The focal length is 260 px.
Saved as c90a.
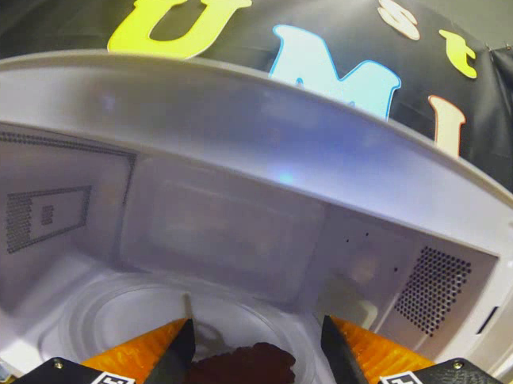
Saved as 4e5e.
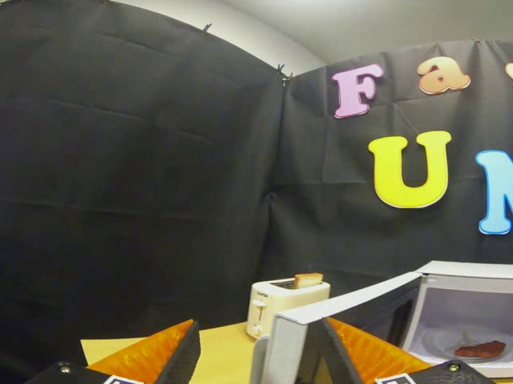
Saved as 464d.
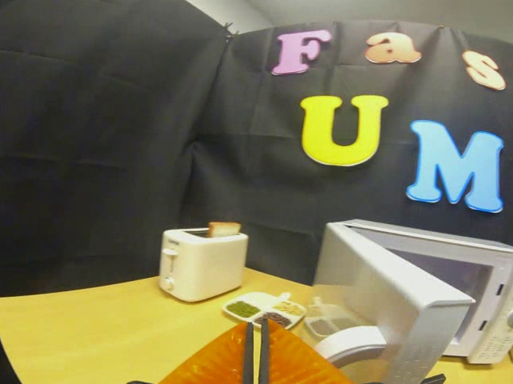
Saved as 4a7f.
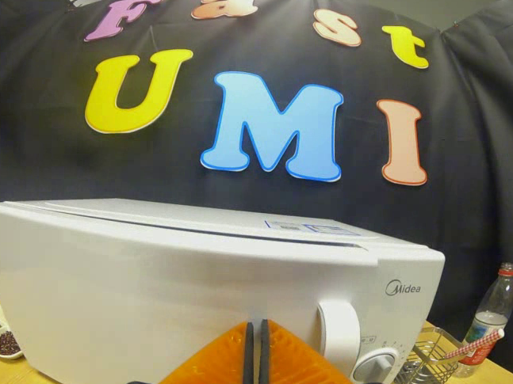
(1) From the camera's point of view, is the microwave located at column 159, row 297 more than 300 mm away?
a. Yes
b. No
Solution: b.
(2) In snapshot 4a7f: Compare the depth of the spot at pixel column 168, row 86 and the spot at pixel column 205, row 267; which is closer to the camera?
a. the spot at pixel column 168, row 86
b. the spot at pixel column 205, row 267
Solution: b.
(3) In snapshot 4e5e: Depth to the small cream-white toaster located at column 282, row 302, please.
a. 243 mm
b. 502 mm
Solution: b.
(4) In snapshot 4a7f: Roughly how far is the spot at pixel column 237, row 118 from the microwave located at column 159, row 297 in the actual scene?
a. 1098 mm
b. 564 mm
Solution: b.
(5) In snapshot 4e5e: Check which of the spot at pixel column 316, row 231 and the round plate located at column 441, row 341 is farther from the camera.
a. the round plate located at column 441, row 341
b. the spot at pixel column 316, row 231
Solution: b.
